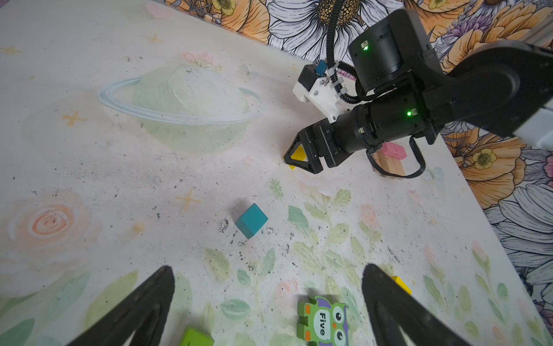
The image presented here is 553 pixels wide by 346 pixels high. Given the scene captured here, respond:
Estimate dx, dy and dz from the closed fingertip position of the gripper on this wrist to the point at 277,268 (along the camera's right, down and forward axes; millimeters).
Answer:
(12, 84, 182)

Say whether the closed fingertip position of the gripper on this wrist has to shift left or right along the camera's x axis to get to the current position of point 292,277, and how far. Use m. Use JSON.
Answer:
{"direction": "right", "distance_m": 0.033}

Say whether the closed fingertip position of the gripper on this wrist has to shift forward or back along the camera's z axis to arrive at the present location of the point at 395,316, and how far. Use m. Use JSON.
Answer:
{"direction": "back", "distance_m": 0.019}

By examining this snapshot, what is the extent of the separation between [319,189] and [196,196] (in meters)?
0.218

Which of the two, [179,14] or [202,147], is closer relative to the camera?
[202,147]

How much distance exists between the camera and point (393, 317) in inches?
2.99

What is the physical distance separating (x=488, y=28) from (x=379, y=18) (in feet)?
1.076

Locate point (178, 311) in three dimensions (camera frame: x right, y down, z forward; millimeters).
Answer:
(-101, 150, 216)

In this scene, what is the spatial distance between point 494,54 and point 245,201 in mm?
296

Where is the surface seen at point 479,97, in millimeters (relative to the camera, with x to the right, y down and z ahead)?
(175, -53, 162)

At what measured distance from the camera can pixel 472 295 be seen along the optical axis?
392 mm

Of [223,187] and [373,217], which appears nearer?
[223,187]

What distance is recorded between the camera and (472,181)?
2.140 ft

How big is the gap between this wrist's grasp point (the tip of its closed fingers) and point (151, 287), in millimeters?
49

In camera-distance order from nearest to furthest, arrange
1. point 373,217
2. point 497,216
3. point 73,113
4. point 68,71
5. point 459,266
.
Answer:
point 73,113 < point 68,71 < point 373,217 < point 459,266 < point 497,216

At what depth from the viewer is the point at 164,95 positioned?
0.335 m

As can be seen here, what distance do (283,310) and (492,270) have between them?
53.6cm

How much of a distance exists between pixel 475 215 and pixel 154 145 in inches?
31.15

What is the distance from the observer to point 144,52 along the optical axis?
0.362m

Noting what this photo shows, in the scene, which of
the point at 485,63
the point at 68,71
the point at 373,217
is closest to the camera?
the point at 485,63

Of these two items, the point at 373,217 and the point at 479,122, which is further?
the point at 373,217

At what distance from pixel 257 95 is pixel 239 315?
364mm

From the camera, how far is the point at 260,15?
0.507m

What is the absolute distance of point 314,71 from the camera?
0.962 feet

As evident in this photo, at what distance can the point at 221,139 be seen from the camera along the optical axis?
33.8 centimetres

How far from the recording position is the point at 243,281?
0.828 ft

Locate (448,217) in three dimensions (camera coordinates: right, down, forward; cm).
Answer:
(44.6, 11.8, 48.3)
